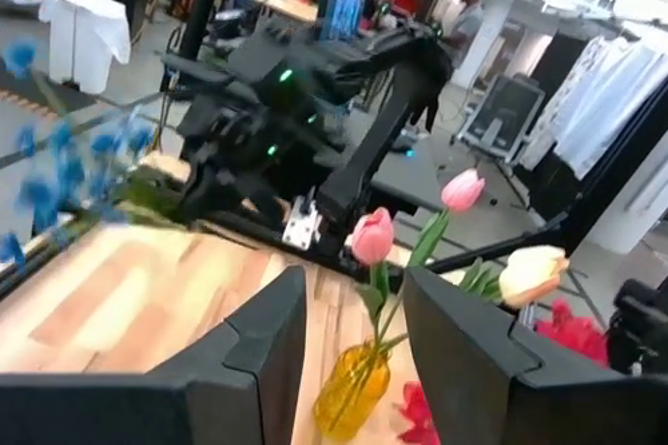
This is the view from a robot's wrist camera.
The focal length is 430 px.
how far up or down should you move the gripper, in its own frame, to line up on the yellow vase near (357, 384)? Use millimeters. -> Down: 293 millimeters
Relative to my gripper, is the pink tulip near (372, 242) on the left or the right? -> Right
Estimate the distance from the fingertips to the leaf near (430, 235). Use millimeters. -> ~359 millimeters
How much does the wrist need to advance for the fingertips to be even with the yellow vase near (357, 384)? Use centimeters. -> ~29.0 centimeters
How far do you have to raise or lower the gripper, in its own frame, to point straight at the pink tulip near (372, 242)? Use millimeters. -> Down: 76 millimeters
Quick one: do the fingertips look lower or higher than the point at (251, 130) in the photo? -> Lower
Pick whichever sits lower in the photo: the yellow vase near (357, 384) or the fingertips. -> The yellow vase near (357, 384)
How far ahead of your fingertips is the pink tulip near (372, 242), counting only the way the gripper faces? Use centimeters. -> ~19.3 centimeters
